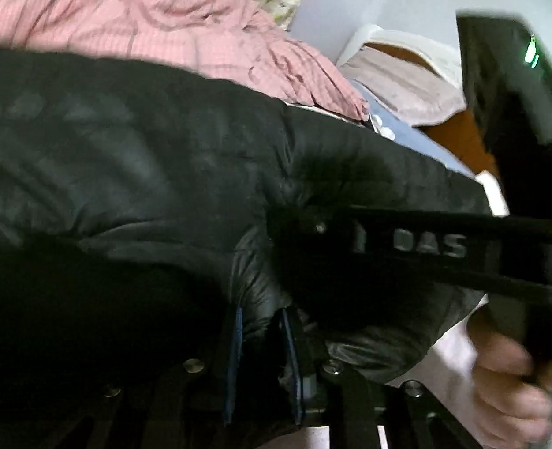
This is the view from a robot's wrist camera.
Query: Find the distance between the black padded jacket seen at (102, 149) and the camera. [metres]
Result: As far as I can tell, the black padded jacket seen at (102, 149) is 0.104 m from the camera.
Query: Looking at this photo, what's the depth of the spot at pixel (171, 196) in metres?
Result: The picture puts the spot at pixel (171, 196) at a depth of 0.119 m.
Query: Estimate how far from the lens the spot at pixel (278, 168) is. [metres]
Result: The spot at pixel (278, 168) sits 0.155 m from the camera.
Query: Distance from camera to the spot at pixel (210, 401): does it exceed 0.1 m? True or false?
Result: False.
Query: distance camera the spot at pixel (354, 39)
[metres]
Result: Measured from the camera, the spot at pixel (354, 39) is 1.224 m away.
